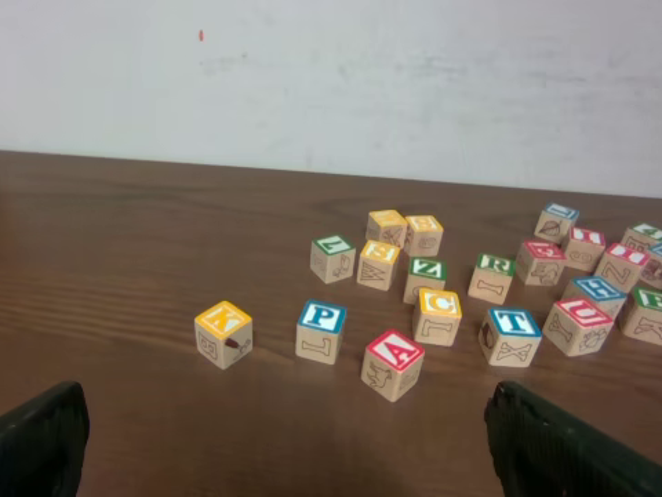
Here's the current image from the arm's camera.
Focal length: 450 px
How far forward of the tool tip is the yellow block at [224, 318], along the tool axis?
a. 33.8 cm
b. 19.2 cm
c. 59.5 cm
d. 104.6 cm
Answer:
b.
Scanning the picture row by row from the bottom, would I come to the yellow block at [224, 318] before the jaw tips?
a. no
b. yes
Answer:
a.
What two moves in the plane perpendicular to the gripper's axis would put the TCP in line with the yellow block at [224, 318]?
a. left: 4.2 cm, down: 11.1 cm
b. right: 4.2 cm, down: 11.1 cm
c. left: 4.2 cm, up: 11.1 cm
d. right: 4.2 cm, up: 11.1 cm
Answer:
a.
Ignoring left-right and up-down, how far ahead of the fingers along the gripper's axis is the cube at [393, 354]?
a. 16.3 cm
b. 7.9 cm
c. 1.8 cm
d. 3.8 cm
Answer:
a.
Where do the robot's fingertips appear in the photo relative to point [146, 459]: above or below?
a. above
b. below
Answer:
a.
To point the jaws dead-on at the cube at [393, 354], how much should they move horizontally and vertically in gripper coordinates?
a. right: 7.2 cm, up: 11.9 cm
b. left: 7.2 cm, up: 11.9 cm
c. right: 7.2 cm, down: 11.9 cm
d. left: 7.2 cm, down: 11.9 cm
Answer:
c.
